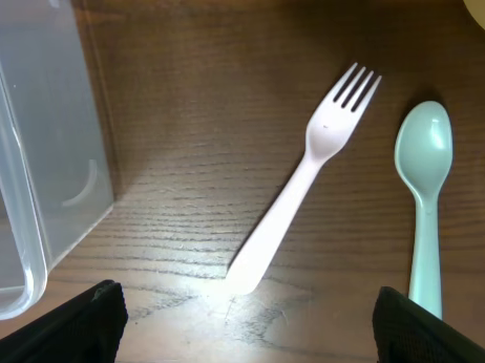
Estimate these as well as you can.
If the fork near (335, 119) drifted to the right in the image and the mint-green plastic spoon near (423, 147) didn't move, would the two get closer horizontally?

yes

Is the fork near (335, 119)'s pixel column index in the image higher than the mint-green plastic spoon near (423, 147)'s?

no

